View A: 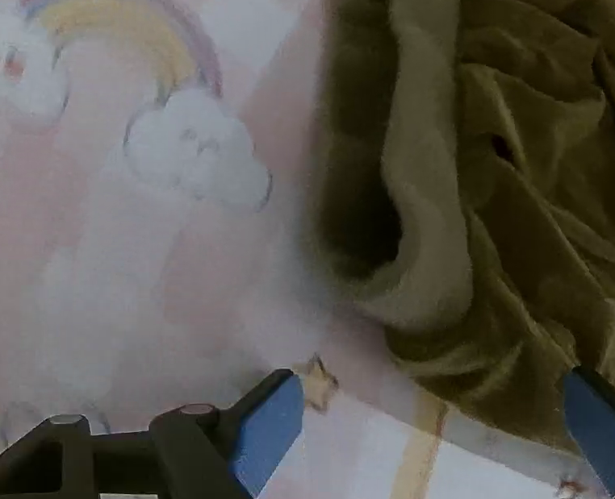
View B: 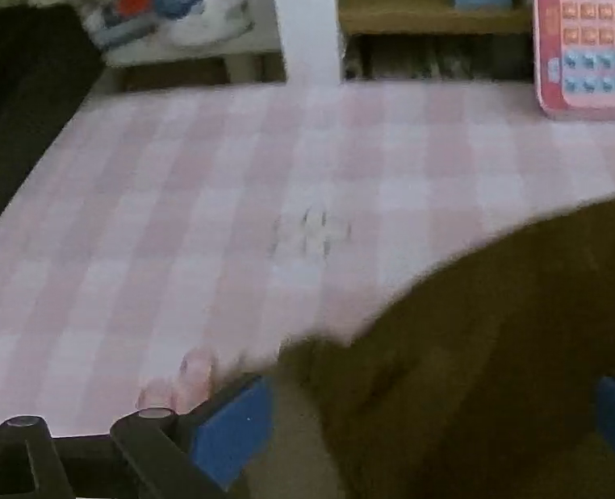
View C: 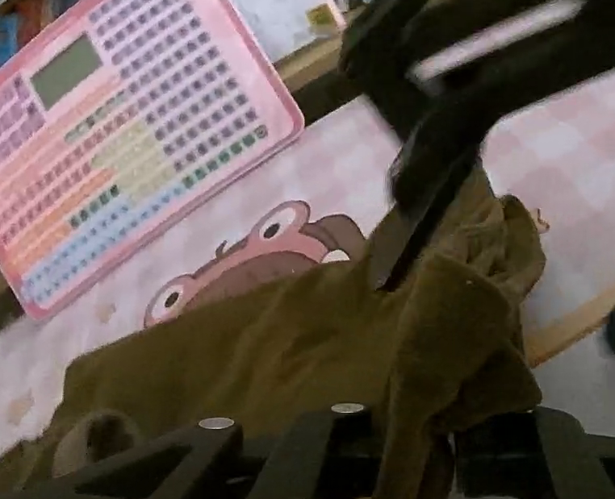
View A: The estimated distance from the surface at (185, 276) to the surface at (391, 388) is 75 mm.
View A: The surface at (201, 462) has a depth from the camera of 87 mm.
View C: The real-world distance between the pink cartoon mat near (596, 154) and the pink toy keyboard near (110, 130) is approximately 390 mm.
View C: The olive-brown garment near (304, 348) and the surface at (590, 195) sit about 153 mm from each other.
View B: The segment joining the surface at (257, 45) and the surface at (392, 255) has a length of 273 mm.
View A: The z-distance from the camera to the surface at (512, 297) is 166 mm.
